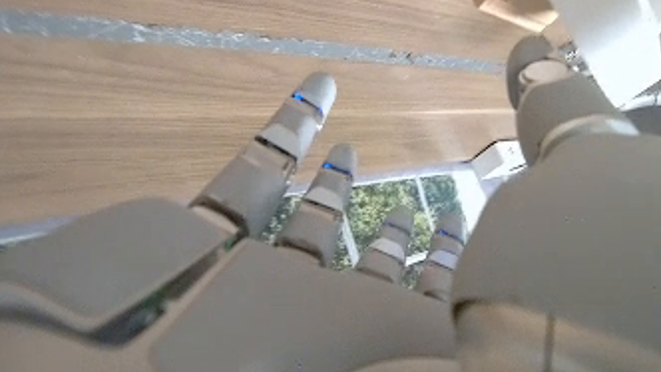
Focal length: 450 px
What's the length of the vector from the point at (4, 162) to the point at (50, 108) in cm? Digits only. 7.2
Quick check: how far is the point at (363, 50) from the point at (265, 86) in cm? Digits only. 9.7
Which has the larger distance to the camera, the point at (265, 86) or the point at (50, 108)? point at (265, 86)
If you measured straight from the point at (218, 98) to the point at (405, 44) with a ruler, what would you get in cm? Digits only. 18.6
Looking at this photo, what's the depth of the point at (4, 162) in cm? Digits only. 40.0
